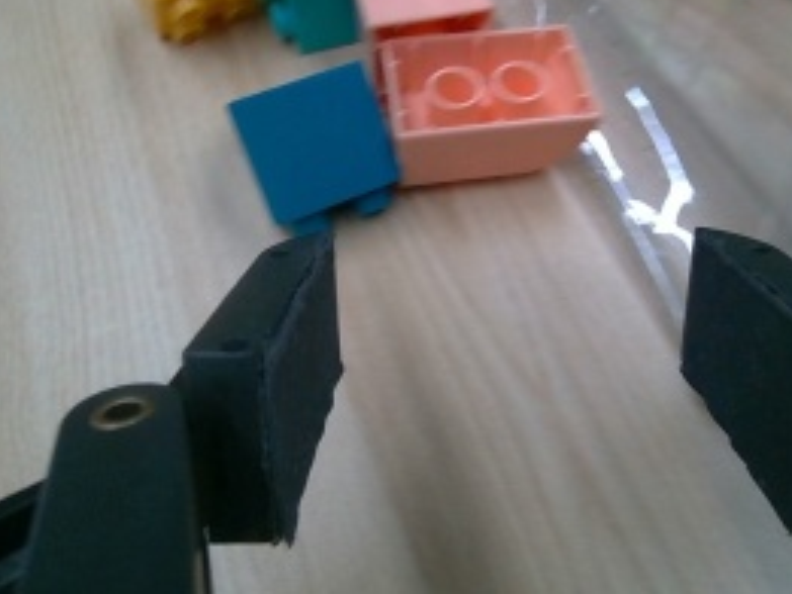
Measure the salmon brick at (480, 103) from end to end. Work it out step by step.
Physical size: about 5.0 cm
Opposite edges: (386, 115), (593, 89)
Size in pixels = sqrt((593 - 386)^2 + (115 - 89)^2) = 209 px
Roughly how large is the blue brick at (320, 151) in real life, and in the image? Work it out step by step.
Physical size: about 3.0 cm
Opposite edges: (256, 173), (383, 131)
Size in pixels = sqrt((383 - 256)^2 + (173 - 131)^2) = 134 px
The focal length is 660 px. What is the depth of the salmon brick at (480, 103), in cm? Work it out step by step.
Depth = focal length * physical size / size in pixels = 660 * 5.0 / 209 = 15.8 cm
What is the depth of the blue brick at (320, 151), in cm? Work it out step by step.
Depth = focal length * physical size / size in pixels = 660 * 3.0 / 134 = 14.8 cm
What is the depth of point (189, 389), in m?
0.067
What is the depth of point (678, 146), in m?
0.182
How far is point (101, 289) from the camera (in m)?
0.153
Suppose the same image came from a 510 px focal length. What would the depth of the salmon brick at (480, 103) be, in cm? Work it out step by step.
Depth = focal length * physical size / size in pixels = 510 * 5.0 / 209 = 12.2 cm
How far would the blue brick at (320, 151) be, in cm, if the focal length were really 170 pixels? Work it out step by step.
Depth = focal length * physical size / size in pixels = 170 * 3.0 / 134 = 3.8 cm
